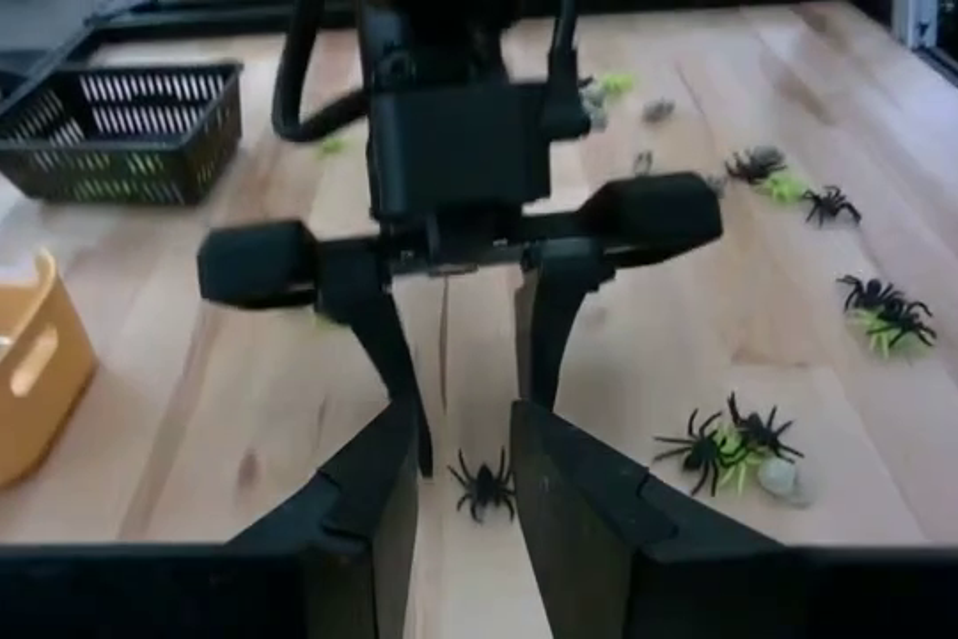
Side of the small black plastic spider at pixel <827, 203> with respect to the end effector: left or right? Right
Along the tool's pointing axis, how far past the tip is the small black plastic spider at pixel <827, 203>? Around 237 mm
